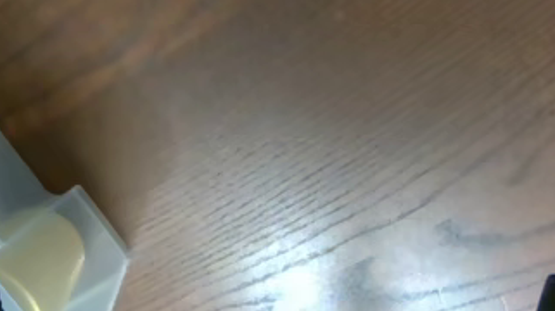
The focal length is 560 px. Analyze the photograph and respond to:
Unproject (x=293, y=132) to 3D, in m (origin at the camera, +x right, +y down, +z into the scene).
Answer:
(0.009, -0.015, 0.346)

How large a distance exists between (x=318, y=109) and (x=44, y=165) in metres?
0.182

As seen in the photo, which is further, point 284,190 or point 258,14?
point 284,190

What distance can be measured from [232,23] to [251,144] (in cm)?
7.6

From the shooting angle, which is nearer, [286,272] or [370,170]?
[370,170]

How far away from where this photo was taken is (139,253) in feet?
1.254

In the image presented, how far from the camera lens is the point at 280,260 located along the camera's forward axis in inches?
14.85

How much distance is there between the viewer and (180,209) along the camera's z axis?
0.369m

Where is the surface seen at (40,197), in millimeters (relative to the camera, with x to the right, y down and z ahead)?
(-154, 27, 361)

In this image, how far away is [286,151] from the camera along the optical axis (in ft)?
1.149

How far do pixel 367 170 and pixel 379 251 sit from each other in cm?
5.7

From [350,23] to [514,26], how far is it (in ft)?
0.303

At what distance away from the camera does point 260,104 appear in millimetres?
341

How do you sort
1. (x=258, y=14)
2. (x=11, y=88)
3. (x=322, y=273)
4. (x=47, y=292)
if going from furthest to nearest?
(x=322, y=273)
(x=11, y=88)
(x=258, y=14)
(x=47, y=292)

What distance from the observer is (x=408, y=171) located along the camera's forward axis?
351 mm

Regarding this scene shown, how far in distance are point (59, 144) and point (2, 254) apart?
0.104m

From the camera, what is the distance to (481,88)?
12.98 inches

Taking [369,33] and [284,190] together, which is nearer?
[369,33]

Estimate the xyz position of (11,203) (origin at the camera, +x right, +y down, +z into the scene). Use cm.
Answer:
(-16.0, 2.8, 33.5)

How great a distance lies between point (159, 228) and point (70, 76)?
0.115 meters

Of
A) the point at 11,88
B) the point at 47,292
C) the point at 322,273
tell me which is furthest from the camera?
the point at 322,273

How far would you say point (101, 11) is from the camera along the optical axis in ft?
1.069

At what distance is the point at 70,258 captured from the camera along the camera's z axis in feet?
1.086
